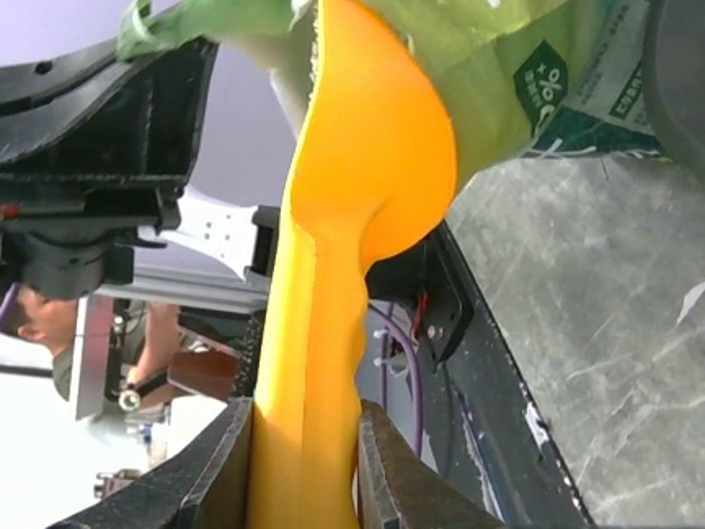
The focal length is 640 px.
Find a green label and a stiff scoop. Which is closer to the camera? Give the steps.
Green label: at (550, 75), depth ≈ 22.0 cm
Stiff scoop: at (359, 141), depth ≈ 16.6 cm
Depths: 16.6 < 22.0
Closer to the camera: stiff scoop
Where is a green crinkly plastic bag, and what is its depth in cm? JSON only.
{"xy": [514, 26], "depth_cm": 20.8}
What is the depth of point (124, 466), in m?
2.95
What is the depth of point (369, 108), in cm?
17.0
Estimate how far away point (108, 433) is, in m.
3.11
